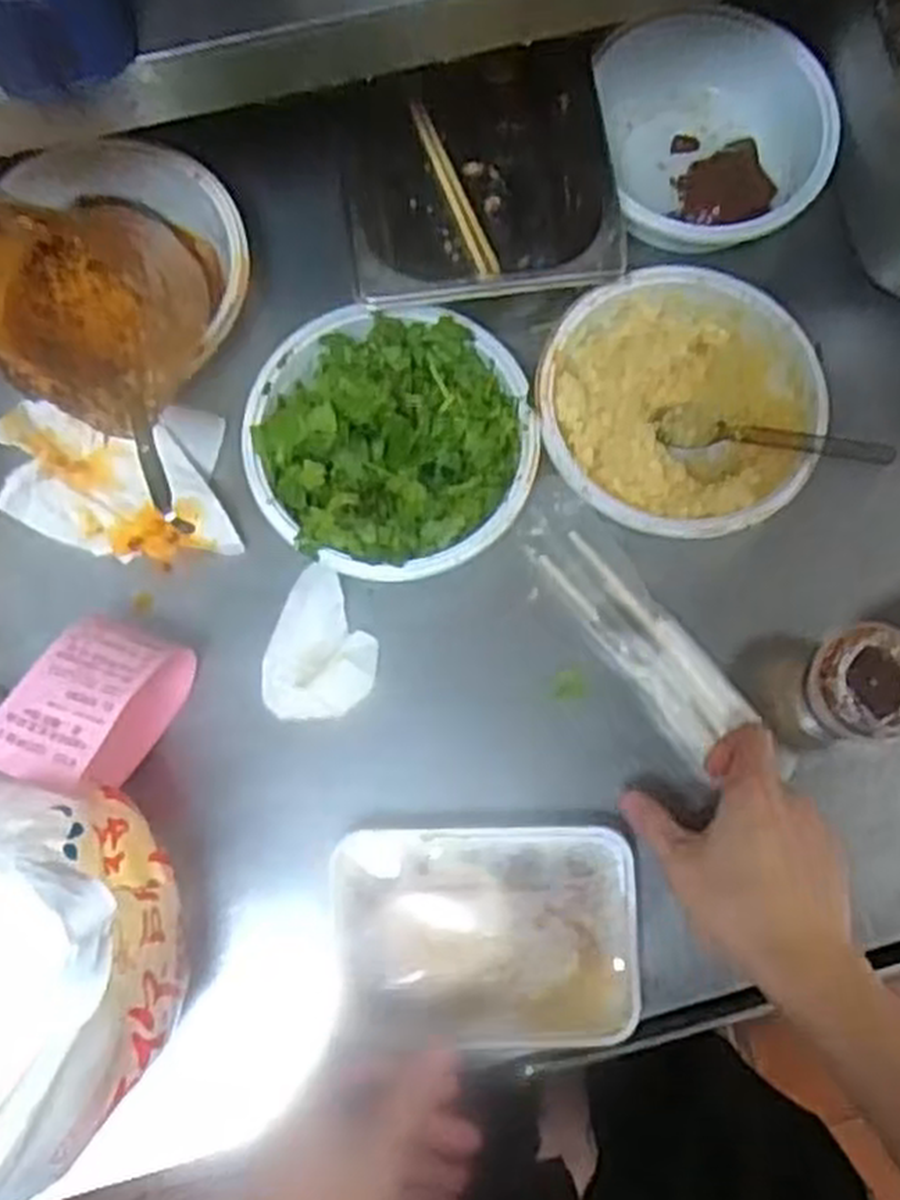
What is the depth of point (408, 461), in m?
0.593
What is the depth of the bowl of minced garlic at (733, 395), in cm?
63.3
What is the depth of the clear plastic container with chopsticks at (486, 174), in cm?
66.3
